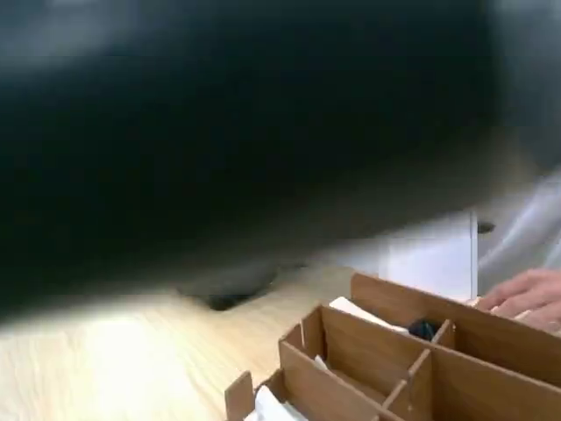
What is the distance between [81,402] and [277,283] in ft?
1.23

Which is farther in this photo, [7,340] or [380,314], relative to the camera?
[7,340]

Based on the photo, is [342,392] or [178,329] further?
[178,329]

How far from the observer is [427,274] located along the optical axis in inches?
19.07

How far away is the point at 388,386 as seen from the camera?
0.26m

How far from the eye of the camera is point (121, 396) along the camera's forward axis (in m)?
0.42

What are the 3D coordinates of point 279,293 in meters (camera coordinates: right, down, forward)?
(0.000, 0.145, 0.667)

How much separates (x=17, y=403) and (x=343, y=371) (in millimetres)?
357

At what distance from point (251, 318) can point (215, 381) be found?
155mm

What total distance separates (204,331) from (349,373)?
31.4cm

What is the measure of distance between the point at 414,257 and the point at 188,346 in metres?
0.32

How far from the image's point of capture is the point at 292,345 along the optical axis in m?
0.29

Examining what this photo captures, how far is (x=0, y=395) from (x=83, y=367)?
0.259 ft

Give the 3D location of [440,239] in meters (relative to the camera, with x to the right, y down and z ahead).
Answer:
(0.216, 0.040, 0.492)

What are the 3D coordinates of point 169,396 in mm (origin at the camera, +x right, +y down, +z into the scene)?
(-116, 196, 410)

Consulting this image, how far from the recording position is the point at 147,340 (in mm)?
540

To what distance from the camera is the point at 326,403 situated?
244 mm

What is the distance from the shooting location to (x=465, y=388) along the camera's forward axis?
208 mm

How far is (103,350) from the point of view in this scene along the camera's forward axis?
525 millimetres

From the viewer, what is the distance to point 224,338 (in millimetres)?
527

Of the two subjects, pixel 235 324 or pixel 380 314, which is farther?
pixel 235 324
